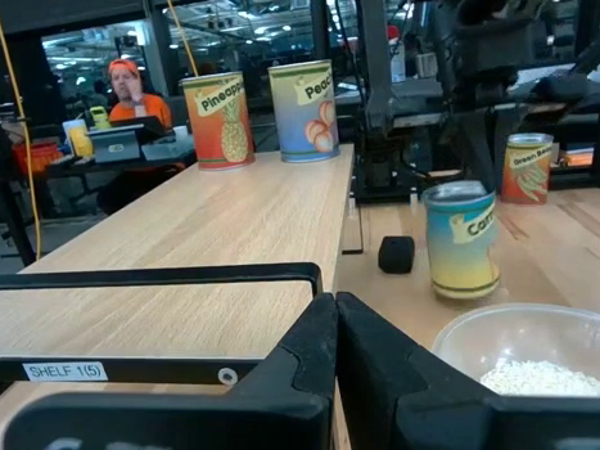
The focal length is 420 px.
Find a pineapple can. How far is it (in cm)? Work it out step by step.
Position in the image: (527, 165)
Opposite edges: (523, 204), (530, 133)
Span in pixels = √((530 − 523)² + (204 − 133)²) = 71 px
True span ≈ 10.8 cm
Distance = focal length × true span ÷ span in pixels = 420 × 10.8 ÷ 71 = 63.9 cm
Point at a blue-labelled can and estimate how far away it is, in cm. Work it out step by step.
Position in the image: (461, 229)
Opposite edges: (457, 181), (467, 299)
Span in pixels = √((467 − 457)² + (299 − 181)²) = 118 px
True span ≈ 11.6 cm
Distance = focal length × true span ÷ span in pixels = 420 × 11.6 ÷ 118 = 41.3 cm
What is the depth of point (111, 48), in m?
3.281
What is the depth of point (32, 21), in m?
3.076
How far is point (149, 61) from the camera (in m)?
3.325
